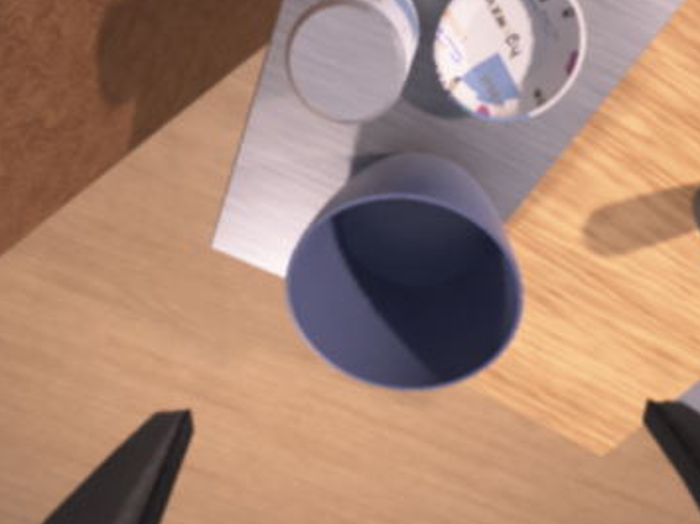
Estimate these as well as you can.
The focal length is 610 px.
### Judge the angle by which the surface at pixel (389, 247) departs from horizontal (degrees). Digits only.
0

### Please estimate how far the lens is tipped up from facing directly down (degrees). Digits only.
33

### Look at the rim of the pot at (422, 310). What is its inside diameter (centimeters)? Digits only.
16

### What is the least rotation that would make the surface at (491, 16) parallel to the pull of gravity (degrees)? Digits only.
90

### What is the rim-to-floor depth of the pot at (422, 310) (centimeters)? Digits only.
12

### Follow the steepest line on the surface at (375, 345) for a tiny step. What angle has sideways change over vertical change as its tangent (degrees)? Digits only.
8

